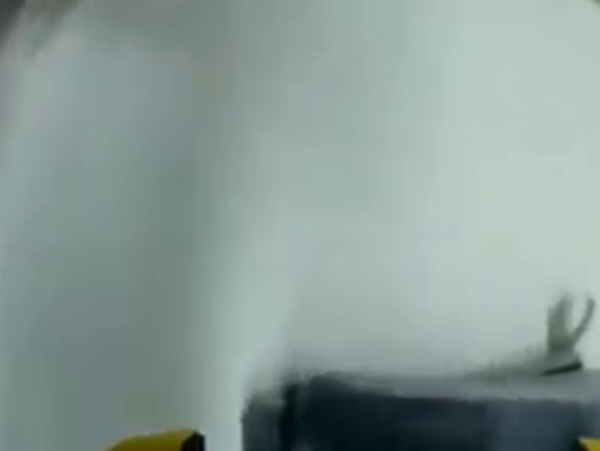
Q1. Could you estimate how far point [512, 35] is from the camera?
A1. roughly 27.7 centimeters

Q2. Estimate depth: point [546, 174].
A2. roughly 24.5 centimeters

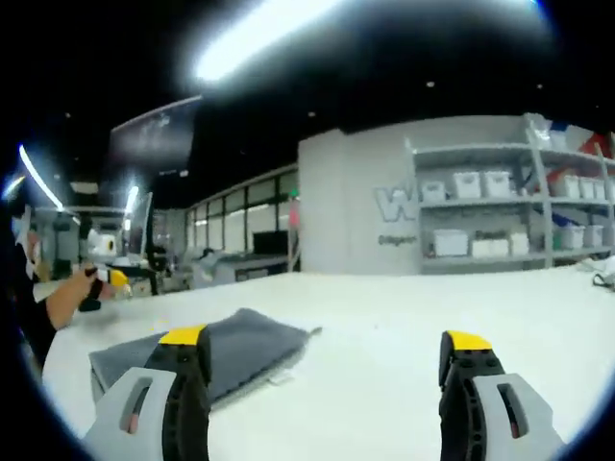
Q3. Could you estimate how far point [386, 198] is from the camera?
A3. roughly 256.8 centimeters

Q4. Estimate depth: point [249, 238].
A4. roughly 445.2 centimeters

